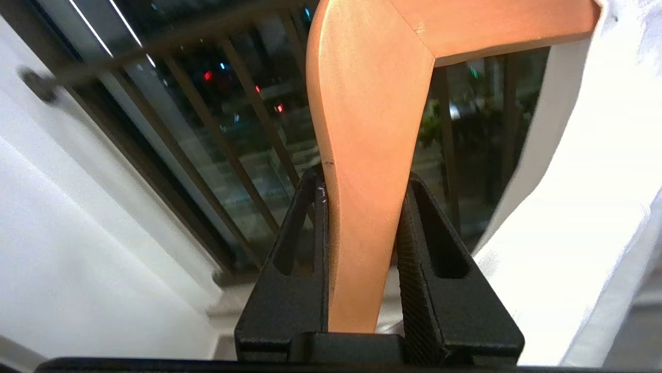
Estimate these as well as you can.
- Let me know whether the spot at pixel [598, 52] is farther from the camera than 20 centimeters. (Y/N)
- N
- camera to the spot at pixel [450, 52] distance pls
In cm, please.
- approx. 13.3 centimeters
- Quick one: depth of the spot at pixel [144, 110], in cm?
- approx. 80.0 centimeters
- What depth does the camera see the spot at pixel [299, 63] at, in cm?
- approx. 68.8 centimeters
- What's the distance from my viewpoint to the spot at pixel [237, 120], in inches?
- approx. 31.0 inches
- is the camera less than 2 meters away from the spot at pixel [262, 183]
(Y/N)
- Y
